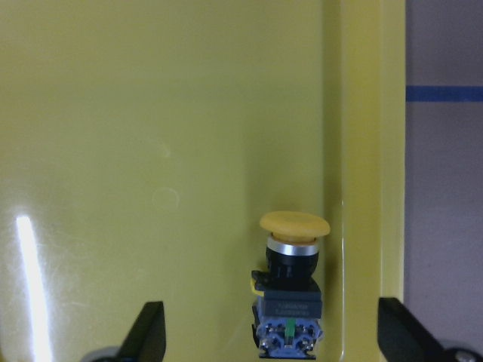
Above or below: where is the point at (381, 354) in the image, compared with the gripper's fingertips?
below

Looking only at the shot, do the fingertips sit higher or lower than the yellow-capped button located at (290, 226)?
lower

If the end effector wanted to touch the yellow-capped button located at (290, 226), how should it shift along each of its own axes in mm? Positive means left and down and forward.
[-13, -30, 30]

